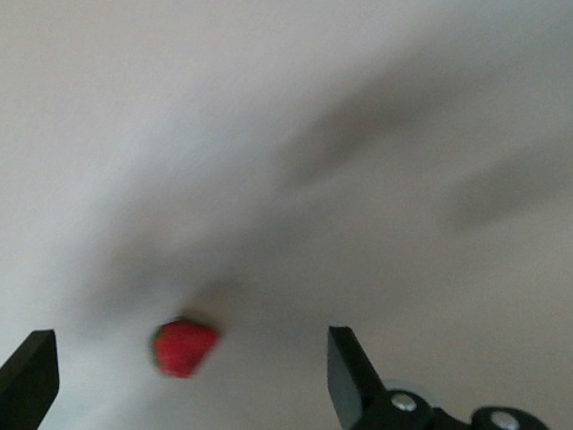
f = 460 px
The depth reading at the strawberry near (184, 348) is 265 mm.
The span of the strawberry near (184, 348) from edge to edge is 32 mm.
